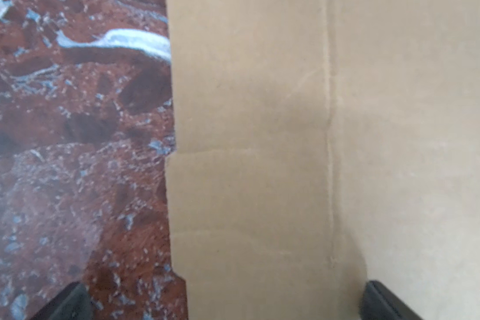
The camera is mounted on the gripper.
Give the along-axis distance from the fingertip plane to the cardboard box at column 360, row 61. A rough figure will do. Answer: I'd say 3 cm.
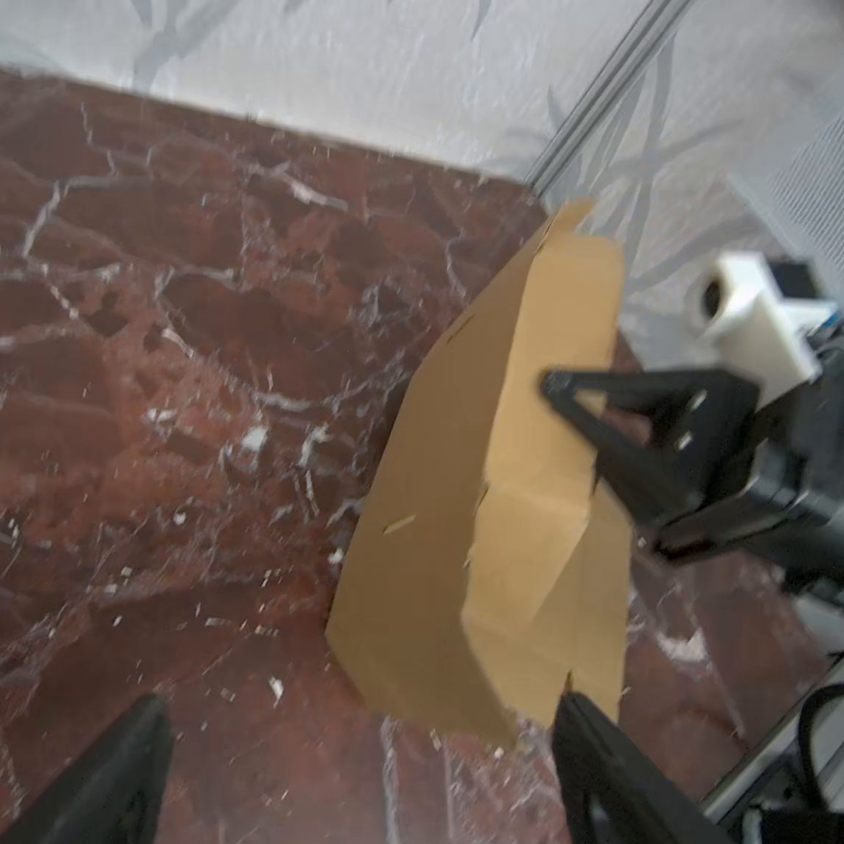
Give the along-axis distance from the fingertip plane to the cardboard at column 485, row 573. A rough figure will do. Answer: I'd say 11 cm.
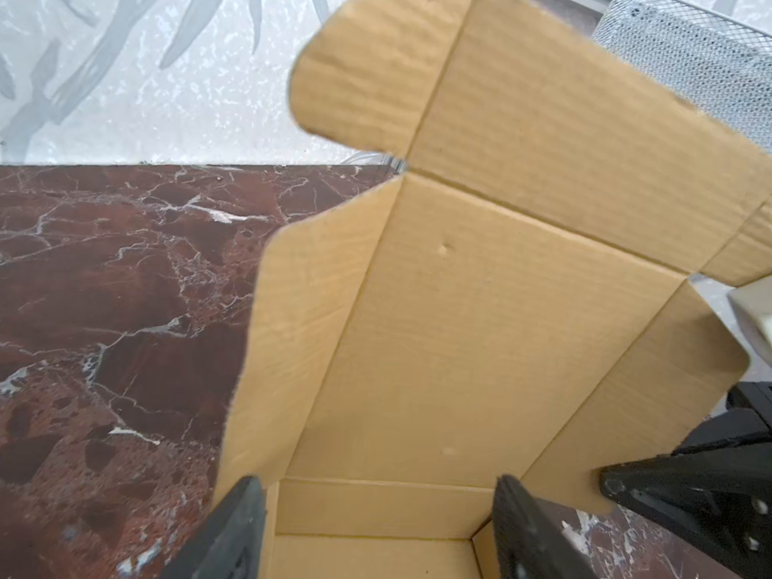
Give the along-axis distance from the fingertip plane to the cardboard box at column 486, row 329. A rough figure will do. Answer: I'd say 7 cm.
